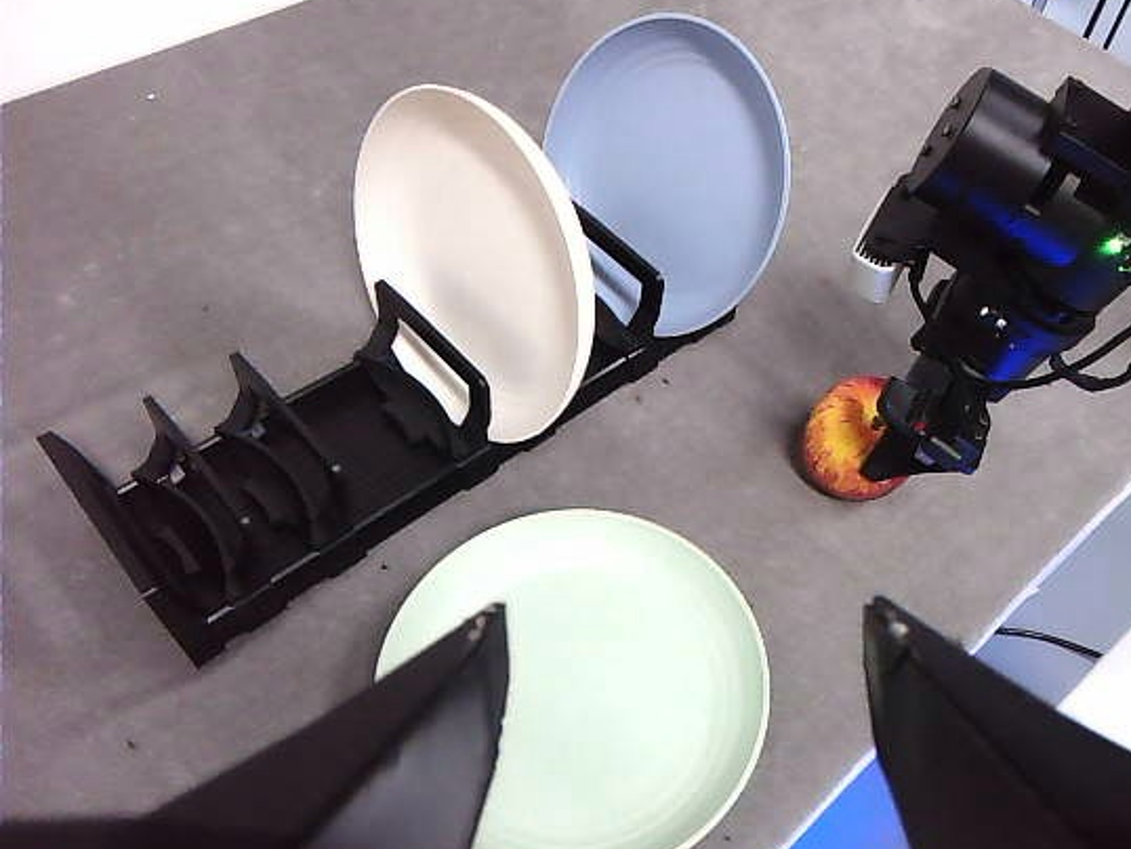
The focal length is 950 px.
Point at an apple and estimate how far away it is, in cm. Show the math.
Location: (844, 429)
Edges: (836, 384), (859, 500)
Span in pixels = √((859 - 836)² + (500 - 384)²) = 118 px
True span ≈ 7.1 cm
Depth = focal length · true span / span in pixels = 950 · 7.1 / 118 = 57.2 cm
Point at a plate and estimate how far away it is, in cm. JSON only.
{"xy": [638, 700], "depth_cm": 50.9}
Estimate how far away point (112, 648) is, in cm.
50.4
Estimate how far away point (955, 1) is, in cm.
96.1
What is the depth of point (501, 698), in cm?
12.3
